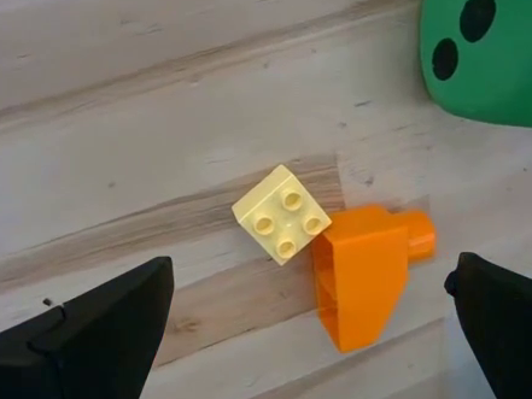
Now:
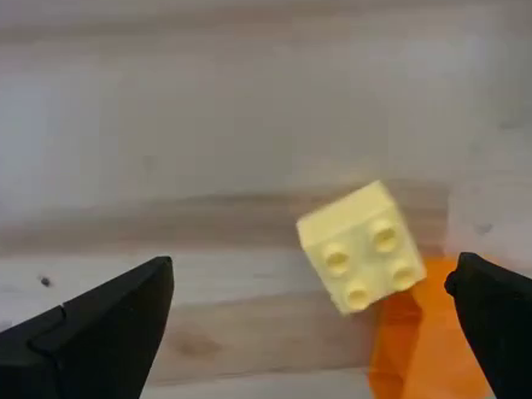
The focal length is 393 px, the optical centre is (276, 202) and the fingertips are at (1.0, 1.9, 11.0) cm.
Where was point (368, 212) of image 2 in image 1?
[277, 185]
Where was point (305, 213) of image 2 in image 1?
[238, 199]
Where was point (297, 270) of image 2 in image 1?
[243, 244]
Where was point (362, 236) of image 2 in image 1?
[277, 202]
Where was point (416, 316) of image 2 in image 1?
[330, 250]
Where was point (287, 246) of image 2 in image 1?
[232, 227]
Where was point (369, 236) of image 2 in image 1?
[282, 201]
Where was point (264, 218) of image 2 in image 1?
[209, 210]
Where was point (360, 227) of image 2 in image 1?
[273, 196]
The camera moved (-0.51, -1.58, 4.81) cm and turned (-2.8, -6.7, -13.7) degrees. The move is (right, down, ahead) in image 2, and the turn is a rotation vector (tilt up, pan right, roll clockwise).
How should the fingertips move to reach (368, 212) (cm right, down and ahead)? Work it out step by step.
Same point in image 1: (277, 185)
Lens distortion: small
Without the rotation = (277, 185) rotated by (2.8, 6.7, 13.7) degrees = (329, 172)
Shift in y = 172 - 212 = -40 px
Pixels from centre = 172 - 202 = -30 px
Depth = (focal length × move down - pixels from centre × move ahead) / shift = (393 × (-1.58) - (-30) × 4.81) / (-40) = (-620.94 - (-144.3)) / (-40) = -476.64 / (-40) = 11.9 cm
Right of the camera = (x - centre x) × depth / focal length = (368 - 276) × 11.9 / 393 = 2.8 cm
Down from the camera = (y - centre y) × depth / focal length = (212 - 202) × 11.9 / 393 = 0.3 cm
From the fingertips = (right, down, depth) - fingertips = (2.8, 0.3, 11.9) - (1.0, 1.9, 11.0) = (1.8, -1.6, 0.9) cm
Is that point where the fingertips would close? maybe
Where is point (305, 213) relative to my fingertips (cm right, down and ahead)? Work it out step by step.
Same point in image 1: (238, 199)
Lens distortion: small
Without the rotation = (238, 199) rotated by (2.8, 6.7, 13.7) degrees = (288, 177)
Shift in y = 177 - 213 = -36 px
Pixels from centre = 177 - 202 = -25 px
Depth = (focal length × move down - pixels from centre × move ahead) / shift = (393 × (-1.58) - (-25) × 4.81) / (-36) = (-620.94 - (-120.25)) / (-36) = -500.69 / (-36) = 13.9 cm
Right of the camera = (x - centre x) × depth / focal length = (305 - 276) × 13.9 / 393 = 1.0 cm
Down from the camera = (y - centre y) × depth / focal length = (213 - 202) × 13.9 / 393 = 0.4 cm
From the fingertips = (right, down, depth) - fingertips = (1.0, 0.4, 13.9) - (1.0, 1.9, 11.0) = (0.0, -1.5, 2.9) cm
Is that point where the fingertips would close? no
